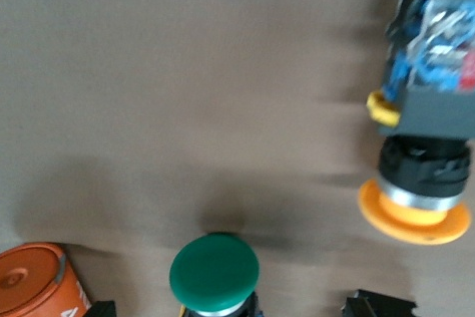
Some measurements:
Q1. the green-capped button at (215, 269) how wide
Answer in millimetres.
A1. Roughly 37 mm.

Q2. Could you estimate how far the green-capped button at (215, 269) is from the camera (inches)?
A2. 6.5 in or so.

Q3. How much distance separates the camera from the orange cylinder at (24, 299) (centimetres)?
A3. It's about 16.7 cm away.

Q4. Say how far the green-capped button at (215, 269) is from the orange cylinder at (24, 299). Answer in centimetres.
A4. Somewhere around 8.5 cm.

